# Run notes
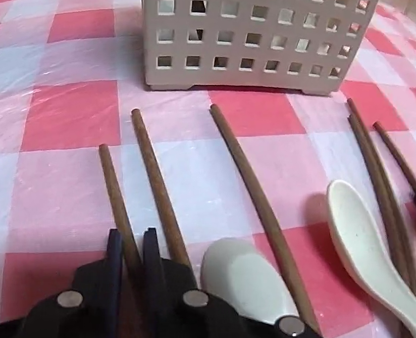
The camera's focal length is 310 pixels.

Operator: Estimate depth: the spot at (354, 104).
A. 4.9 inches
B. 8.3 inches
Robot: B. 8.3 inches
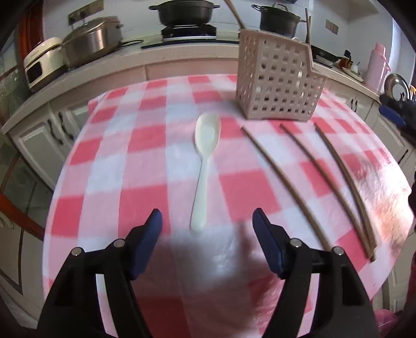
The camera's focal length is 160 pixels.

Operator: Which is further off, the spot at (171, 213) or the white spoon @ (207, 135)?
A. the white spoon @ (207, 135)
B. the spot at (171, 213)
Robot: A. the white spoon @ (207, 135)
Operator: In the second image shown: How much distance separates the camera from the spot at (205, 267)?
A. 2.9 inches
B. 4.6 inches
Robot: B. 4.6 inches
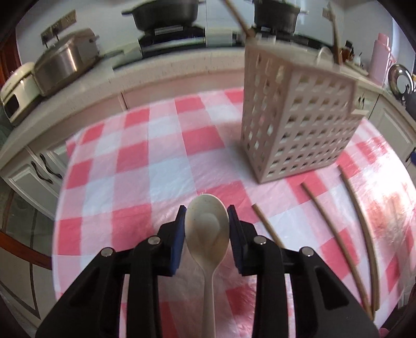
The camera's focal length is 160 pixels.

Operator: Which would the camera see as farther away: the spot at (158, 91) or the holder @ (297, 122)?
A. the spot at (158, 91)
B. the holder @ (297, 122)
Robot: A. the spot at (158, 91)
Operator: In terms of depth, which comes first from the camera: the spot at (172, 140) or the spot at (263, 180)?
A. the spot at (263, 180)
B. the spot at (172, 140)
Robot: A. the spot at (263, 180)
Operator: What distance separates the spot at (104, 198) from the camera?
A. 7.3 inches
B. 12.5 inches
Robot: A. 7.3 inches
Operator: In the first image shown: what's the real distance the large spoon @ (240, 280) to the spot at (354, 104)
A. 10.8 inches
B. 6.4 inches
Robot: B. 6.4 inches
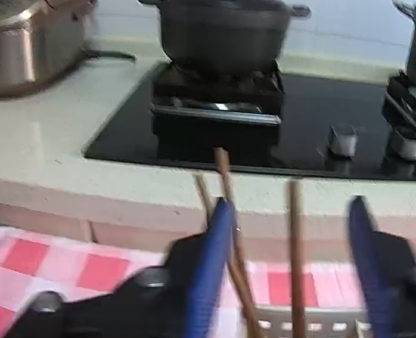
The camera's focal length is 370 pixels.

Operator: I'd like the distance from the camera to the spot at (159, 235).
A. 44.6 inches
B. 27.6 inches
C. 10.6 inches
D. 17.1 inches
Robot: D. 17.1 inches
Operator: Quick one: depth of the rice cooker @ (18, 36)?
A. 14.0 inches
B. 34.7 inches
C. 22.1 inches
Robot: C. 22.1 inches
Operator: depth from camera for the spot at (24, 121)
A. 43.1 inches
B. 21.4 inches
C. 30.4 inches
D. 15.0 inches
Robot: B. 21.4 inches
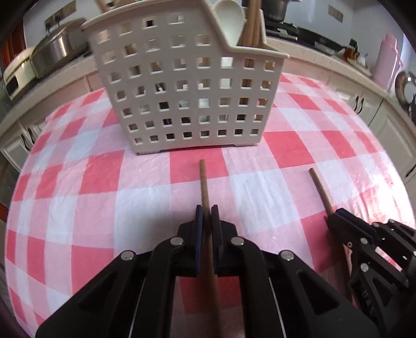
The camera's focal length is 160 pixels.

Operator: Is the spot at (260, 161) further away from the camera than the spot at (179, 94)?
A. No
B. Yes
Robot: B. Yes
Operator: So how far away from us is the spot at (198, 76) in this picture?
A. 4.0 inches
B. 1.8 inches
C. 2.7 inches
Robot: A. 4.0 inches
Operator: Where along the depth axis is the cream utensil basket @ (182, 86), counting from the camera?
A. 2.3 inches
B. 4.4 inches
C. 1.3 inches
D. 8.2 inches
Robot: B. 4.4 inches
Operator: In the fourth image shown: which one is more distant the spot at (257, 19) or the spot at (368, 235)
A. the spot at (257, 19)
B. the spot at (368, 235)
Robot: A. the spot at (257, 19)
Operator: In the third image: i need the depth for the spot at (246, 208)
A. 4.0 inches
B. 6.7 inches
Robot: B. 6.7 inches
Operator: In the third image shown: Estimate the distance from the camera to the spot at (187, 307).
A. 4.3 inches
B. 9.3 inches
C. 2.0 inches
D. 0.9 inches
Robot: A. 4.3 inches
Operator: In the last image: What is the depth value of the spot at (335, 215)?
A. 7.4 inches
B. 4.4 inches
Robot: B. 4.4 inches
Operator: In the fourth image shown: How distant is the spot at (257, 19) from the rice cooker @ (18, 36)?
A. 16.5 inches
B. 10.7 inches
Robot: A. 16.5 inches
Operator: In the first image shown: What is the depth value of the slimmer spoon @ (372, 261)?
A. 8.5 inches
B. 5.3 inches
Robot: B. 5.3 inches
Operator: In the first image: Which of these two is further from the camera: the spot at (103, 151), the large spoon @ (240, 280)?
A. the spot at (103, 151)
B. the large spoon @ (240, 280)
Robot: A. the spot at (103, 151)
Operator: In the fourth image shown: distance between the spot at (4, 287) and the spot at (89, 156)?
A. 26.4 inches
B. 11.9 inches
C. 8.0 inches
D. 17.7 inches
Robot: C. 8.0 inches
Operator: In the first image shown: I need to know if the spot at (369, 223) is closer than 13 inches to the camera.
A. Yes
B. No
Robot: A. Yes
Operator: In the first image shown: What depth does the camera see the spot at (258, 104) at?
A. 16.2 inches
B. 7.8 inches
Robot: B. 7.8 inches
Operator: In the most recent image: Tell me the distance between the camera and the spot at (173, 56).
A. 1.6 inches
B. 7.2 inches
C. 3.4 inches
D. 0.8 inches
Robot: C. 3.4 inches
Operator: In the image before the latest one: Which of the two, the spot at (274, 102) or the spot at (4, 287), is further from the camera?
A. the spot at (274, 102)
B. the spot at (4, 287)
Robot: A. the spot at (274, 102)
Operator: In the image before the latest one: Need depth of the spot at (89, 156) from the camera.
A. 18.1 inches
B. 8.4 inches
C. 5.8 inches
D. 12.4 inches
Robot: A. 18.1 inches
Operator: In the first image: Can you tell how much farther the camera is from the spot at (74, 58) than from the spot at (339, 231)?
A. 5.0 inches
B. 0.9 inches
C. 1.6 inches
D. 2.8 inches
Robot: D. 2.8 inches
